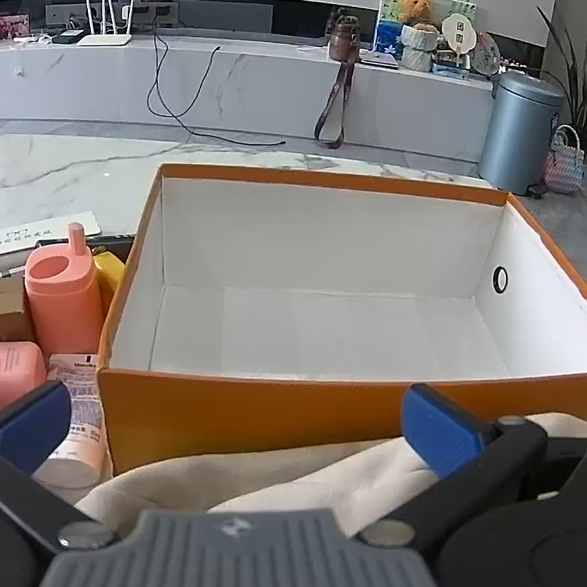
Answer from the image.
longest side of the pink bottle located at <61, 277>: 8.1 cm
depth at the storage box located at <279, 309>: 42.5 cm
